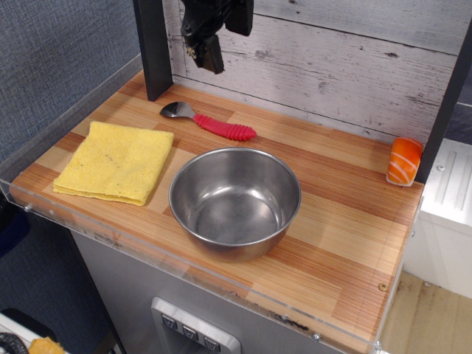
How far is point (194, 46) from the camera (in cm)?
38.5
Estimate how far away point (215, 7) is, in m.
0.38
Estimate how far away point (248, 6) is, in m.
0.42
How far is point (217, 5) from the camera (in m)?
0.38
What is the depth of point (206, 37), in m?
0.38
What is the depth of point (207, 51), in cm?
39.1
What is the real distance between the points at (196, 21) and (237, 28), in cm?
8.6
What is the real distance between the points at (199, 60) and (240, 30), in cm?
6.0
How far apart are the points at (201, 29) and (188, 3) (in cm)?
2.5
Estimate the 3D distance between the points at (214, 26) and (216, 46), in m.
0.02
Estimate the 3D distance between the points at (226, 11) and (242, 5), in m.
0.02
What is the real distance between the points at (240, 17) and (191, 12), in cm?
7.1
